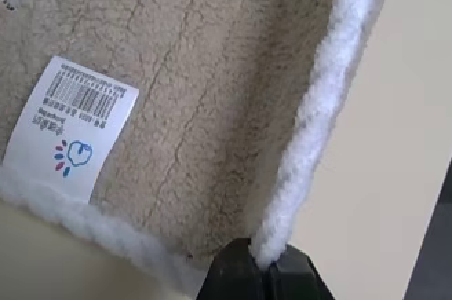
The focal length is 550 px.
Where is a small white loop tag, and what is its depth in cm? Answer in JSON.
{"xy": [73, 117], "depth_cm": 14.5}
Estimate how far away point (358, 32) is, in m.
0.12
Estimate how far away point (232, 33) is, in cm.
15.2
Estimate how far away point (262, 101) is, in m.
0.15
